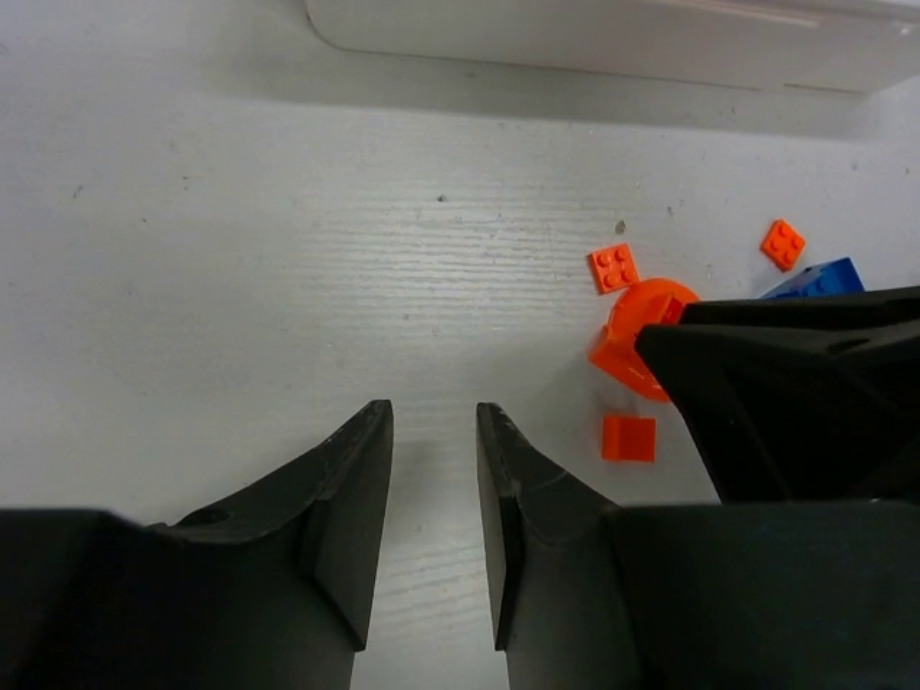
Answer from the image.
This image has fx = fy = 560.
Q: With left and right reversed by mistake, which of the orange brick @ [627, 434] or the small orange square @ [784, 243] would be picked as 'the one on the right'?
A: the orange brick
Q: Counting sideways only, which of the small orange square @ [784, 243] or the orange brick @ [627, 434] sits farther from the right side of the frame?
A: the orange brick
